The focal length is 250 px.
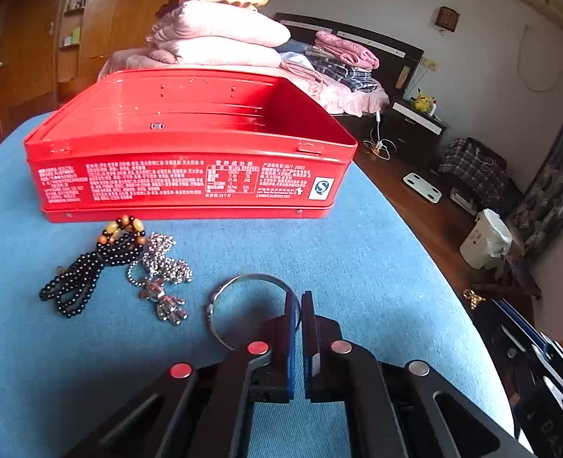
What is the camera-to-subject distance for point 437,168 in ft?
6.004

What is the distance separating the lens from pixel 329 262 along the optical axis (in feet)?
0.561

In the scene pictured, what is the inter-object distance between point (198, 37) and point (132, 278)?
44.84 inches

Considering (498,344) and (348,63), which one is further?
(348,63)

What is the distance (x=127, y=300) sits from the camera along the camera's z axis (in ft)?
0.376

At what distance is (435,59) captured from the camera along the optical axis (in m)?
1.560

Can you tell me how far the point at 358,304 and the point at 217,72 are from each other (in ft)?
1.063

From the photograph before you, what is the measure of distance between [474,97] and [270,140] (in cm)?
242.9

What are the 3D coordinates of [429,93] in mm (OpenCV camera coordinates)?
(1346, -1272, 1759)

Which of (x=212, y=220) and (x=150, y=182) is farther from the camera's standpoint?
(x=212, y=220)

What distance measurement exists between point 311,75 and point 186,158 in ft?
4.520

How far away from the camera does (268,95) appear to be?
32.5 centimetres

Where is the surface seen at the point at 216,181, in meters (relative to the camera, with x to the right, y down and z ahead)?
(-0.042, -0.031, 0.154)

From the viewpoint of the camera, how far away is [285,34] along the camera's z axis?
3.480 feet

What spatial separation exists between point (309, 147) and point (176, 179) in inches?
3.41

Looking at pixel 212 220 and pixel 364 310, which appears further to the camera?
pixel 212 220

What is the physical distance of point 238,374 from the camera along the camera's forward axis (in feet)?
0.204

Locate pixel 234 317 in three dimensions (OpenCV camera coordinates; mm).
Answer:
(-26, 47, 126)

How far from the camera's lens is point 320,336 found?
3.22 inches

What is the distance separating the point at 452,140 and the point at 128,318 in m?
2.513

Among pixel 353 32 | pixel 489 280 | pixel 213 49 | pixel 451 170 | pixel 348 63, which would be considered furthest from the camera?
pixel 353 32

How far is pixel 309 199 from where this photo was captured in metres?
0.186

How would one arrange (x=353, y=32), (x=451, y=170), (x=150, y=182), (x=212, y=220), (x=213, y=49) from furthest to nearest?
(x=353, y=32) → (x=451, y=170) → (x=213, y=49) → (x=212, y=220) → (x=150, y=182)
